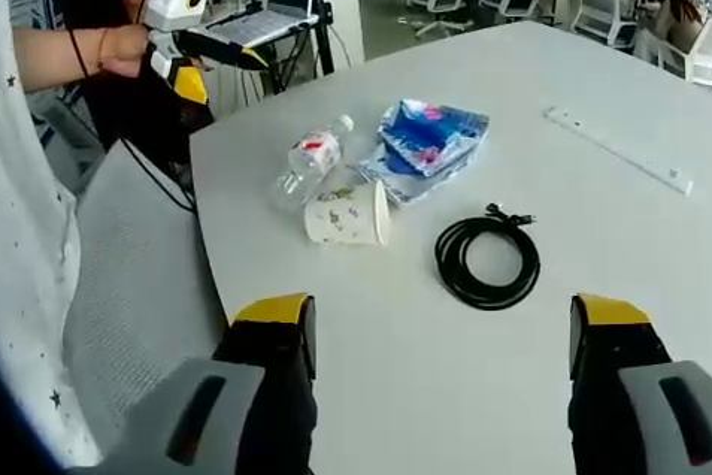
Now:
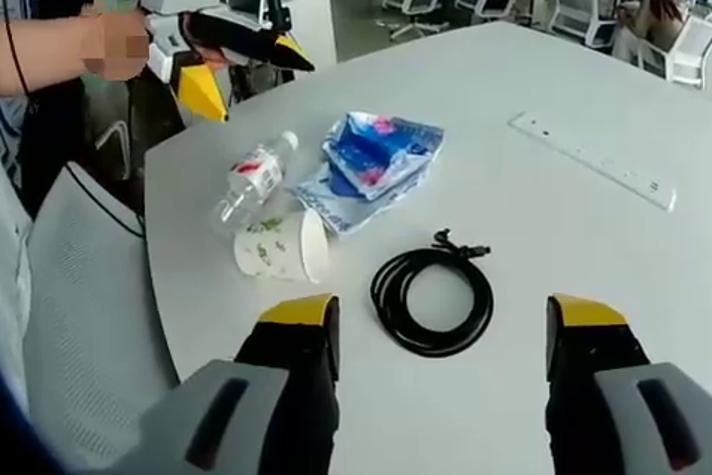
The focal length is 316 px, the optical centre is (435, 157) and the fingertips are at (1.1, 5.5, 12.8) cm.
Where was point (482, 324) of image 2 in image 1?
[531, 282]
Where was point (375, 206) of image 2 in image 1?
[432, 182]
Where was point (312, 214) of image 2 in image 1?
[380, 185]
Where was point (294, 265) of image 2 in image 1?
[367, 229]
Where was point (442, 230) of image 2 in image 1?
[493, 203]
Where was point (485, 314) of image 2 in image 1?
[533, 272]
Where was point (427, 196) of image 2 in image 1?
[477, 174]
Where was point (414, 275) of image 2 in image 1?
[471, 239]
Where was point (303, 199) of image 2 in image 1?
[365, 174]
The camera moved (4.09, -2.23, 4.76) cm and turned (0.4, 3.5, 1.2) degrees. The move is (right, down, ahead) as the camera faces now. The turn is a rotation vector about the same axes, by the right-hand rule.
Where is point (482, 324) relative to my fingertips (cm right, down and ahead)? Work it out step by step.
Same point in image 1: (531, 282)
Lens distortion: too large to triangulate
Estimated depth ≈ 24.8 cm
Right of the camera ≈ 4.2 cm
Down from the camera ≈ 14.7 cm
Offset = (right, down, depth) − fingertips = (4.2, 14.7, 24.8) − (1.1, 5.5, 12.8) = (3.1, 9.2, 12.0) cm
Between the fingers? no
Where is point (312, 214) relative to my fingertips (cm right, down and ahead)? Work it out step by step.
Same point in image 1: (380, 185)
Lens distortion: too large to triangulate
Estimated depth ≈ 28.9 cm
Right of the camera ≈ -12.0 cm
Down from the camera ≈ 5.6 cm
Offset = (right, down, depth) − fingertips = (-12.0, 5.6, 28.9) − (1.1, 5.5, 12.8) = (-13.1, 0.1, 16.1) cm
Between the fingers? no
